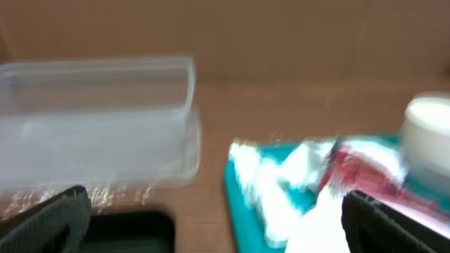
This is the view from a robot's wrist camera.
(1) How far should you strafe to line up with the teal tray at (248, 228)? I need it in m. Digits only. Count left as positive.
Solution: -0.033
(2) Going by the picture from the wrist, should the gripper shift up or shift down to point at the teal tray?
Solution: down
(3) How close are the fingertips to the cup, distance-wise? I need it in m. Digits only.
Solution: 0.302
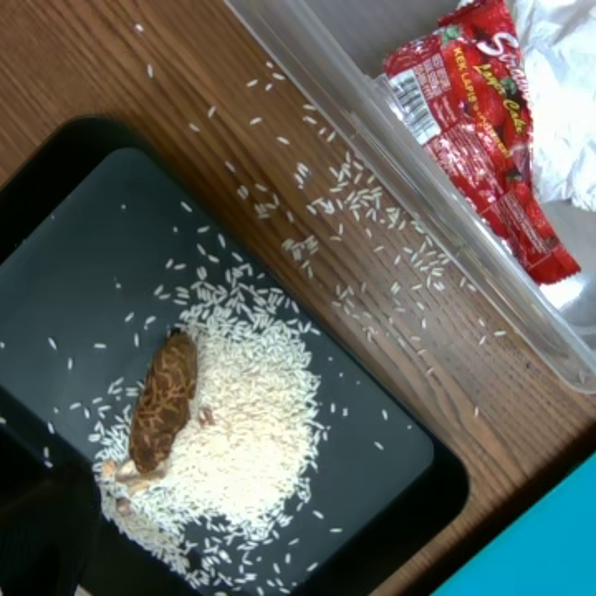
(4) How far should you strafe to line up with the red wrapper? I need it in m. Digits only. Positive means left.
Solution: -0.045
(5) Going by the picture from the wrist, should the gripper shift up or shift down to point at the red wrapper?
Solution: up
(6) How close are the fingertips to the black tray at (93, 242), distance-wise? I need it in m. Digits only.
Solution: 0.241
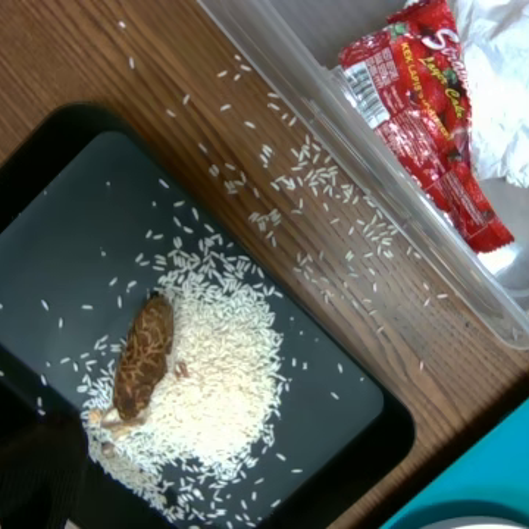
(7) How far should you strafe to line up with the black tray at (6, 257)? I need it in m. Digits only. Positive means left.
Solution: 0.185
(8) Going by the picture from the wrist, should the gripper shift up or shift down to point at the red wrapper?
Solution: up
